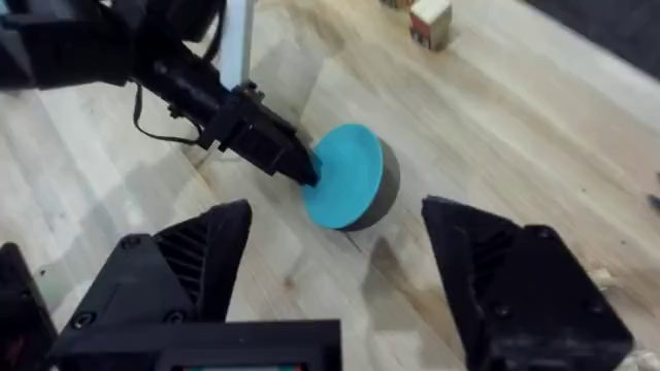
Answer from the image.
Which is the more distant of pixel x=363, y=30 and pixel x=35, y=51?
pixel x=363, y=30
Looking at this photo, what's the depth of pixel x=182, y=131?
0.514 meters
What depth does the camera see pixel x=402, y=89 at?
0.429 meters
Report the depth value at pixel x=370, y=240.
0.400 meters
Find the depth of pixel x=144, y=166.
0.520 meters
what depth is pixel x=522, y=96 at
0.387 meters
